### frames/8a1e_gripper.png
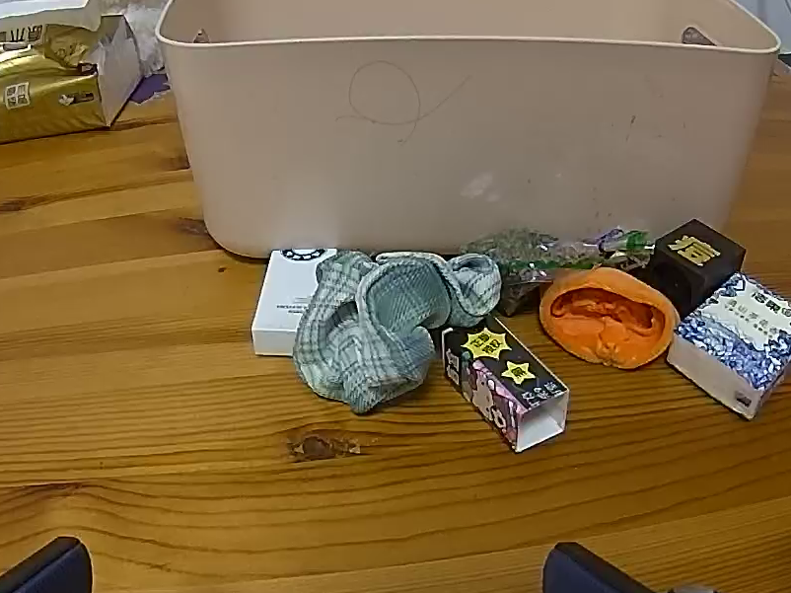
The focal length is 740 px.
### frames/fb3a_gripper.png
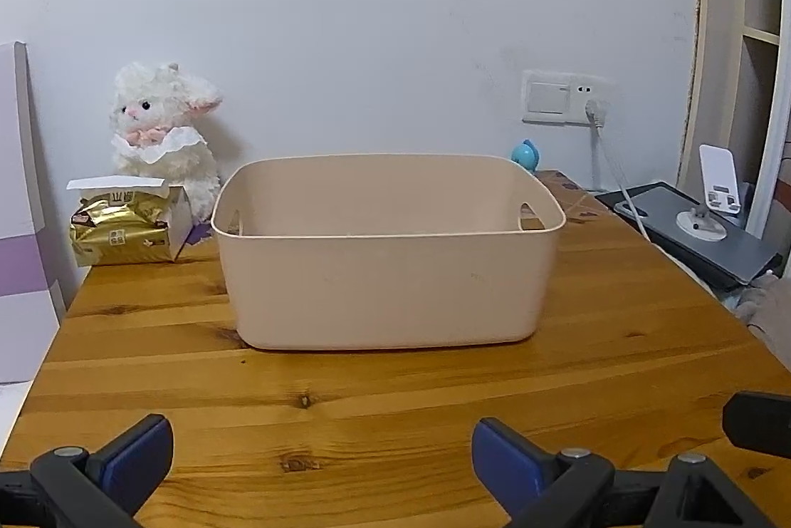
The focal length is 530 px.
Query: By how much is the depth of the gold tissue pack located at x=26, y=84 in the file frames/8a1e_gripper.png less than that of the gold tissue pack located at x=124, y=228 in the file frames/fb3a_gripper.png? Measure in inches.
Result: 4.8 inches
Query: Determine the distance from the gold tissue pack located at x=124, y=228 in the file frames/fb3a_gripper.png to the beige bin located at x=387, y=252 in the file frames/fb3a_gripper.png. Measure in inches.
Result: About 14.6 inches
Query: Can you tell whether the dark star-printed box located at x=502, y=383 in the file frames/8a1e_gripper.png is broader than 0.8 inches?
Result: Yes
